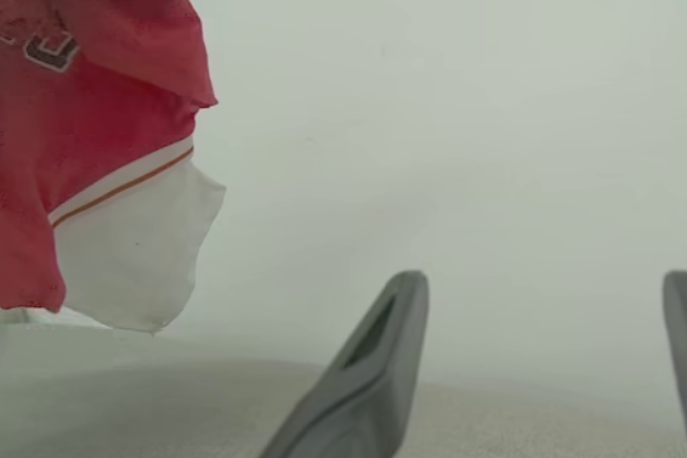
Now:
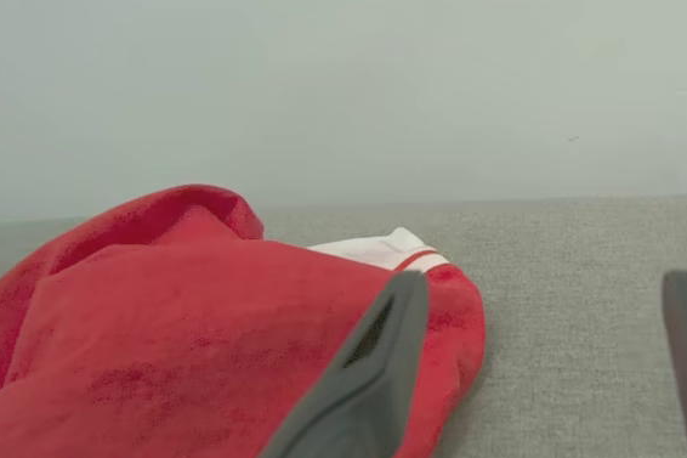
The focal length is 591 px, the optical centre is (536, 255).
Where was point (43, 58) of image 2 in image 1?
[298, 210]
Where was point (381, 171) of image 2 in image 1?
[566, 361]
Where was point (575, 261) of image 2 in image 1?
out of view
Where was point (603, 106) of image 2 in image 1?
out of view
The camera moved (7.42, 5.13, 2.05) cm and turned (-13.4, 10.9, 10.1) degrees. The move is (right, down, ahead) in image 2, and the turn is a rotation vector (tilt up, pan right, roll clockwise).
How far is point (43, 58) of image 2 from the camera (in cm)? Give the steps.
In image 1: (298, 210)
Lens distortion: too large to triangulate
Depth ~ 54.6 cm
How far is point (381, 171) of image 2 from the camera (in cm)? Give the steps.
In image 1: (566, 361)
Lens distortion: small
Corrected for the turn = (566, 361) rotated by (13.4, -10.9, -10.1) degrees = (459, 225)
Parallax in x = 459 - 381 = 78 px
Pixels from centre = 459 - 536 = -77 px
Depth = (focal length * move right - pixels from centre * move ahead) / parallax = (591 * 7.42 - (-77) * 2.05) / 78 = (4385.22 - (-157.85)) / 78 = 4543.07 / 78 = 58.2 cm
